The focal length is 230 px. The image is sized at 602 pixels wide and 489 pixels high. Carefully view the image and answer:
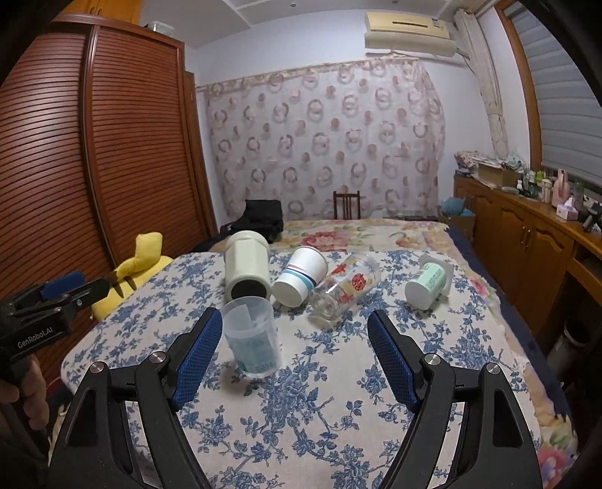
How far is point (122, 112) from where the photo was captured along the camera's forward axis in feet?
2.28

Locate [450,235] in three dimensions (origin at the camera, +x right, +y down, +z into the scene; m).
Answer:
(0.876, -0.078, 1.093)

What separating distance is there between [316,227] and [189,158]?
0.91 meters

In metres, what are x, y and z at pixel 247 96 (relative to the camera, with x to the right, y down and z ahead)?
(-0.456, -1.486, 1.857)

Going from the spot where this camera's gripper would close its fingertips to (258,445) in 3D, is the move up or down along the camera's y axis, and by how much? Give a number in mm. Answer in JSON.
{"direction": "down", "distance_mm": 144}

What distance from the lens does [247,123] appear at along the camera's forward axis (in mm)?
1980

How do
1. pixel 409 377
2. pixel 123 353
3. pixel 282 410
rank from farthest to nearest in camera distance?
pixel 123 353, pixel 282 410, pixel 409 377

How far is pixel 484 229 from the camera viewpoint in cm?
130.8

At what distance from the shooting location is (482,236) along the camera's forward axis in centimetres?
132.6

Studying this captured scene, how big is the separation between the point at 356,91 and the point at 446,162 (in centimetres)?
106.4

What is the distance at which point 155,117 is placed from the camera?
3.011ft

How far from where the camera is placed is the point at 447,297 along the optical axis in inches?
12.05

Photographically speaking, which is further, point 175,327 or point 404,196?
point 404,196

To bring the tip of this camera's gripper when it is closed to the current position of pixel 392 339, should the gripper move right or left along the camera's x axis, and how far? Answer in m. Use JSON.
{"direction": "right", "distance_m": 0.039}

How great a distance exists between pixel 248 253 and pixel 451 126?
2.27m

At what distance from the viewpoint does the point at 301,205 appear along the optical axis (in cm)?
222.4

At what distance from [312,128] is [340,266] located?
1940 mm

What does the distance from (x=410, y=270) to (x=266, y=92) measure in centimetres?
214.2

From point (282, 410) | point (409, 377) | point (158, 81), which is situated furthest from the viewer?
point (158, 81)

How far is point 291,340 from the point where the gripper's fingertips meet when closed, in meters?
0.17

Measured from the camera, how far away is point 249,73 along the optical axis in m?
1.76

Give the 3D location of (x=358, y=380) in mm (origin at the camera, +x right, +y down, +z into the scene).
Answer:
(68, 141, 214)

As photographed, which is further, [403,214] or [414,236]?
[403,214]

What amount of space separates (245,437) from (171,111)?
1461mm

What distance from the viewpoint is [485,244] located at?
50.85 inches

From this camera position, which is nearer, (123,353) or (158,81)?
(123,353)

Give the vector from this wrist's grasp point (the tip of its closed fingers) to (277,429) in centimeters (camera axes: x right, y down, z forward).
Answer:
(-1.8, 13.5, 4.1)
